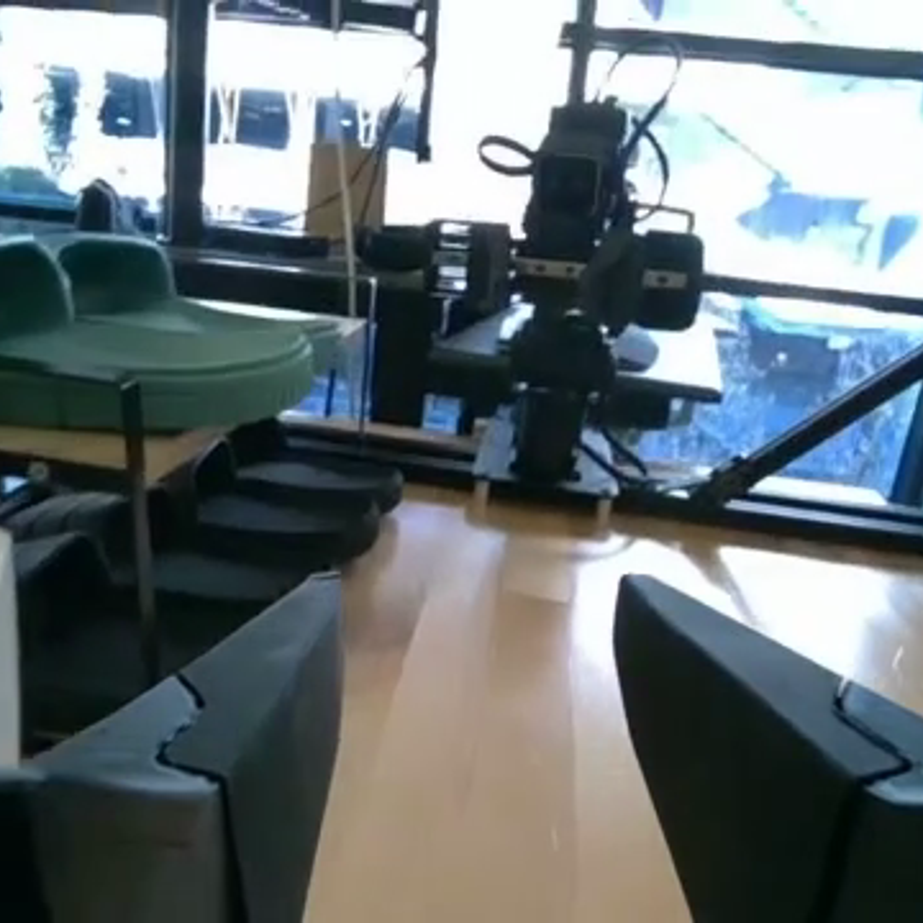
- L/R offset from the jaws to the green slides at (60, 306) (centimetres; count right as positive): -17.9
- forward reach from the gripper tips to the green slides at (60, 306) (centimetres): 30.4
